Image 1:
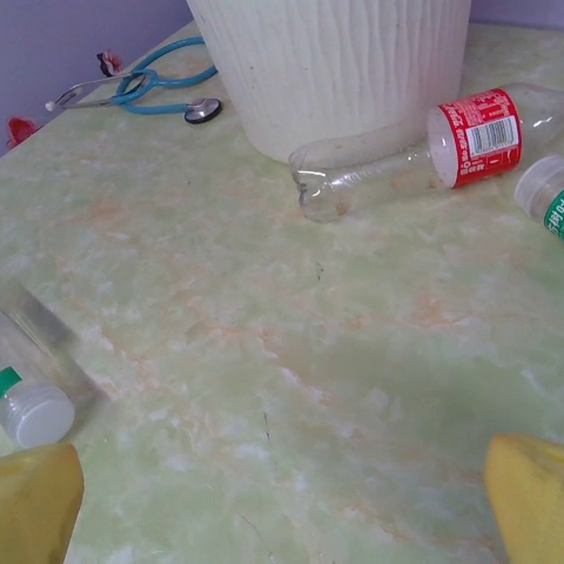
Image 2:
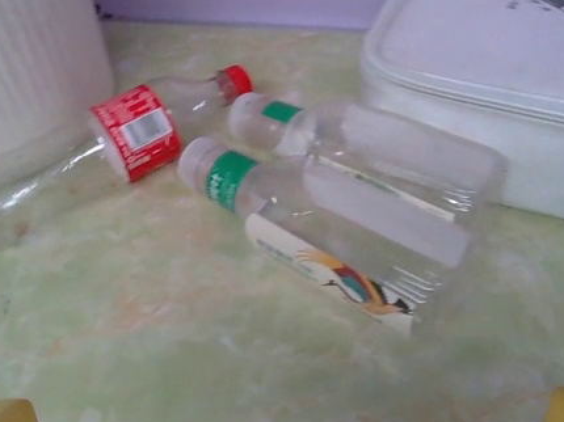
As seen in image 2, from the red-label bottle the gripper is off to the right.
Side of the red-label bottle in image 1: right.
